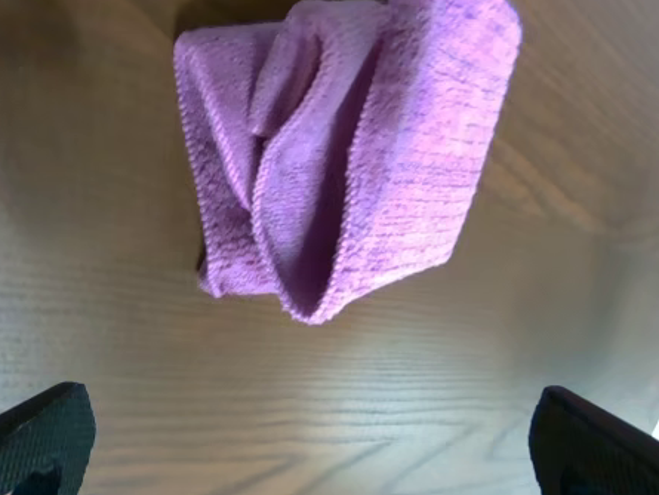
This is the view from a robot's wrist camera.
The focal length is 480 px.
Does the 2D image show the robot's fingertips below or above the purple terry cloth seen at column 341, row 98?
below
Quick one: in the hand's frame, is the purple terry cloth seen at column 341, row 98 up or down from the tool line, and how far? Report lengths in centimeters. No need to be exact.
5 up
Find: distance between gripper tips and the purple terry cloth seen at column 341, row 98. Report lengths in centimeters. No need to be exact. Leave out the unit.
10
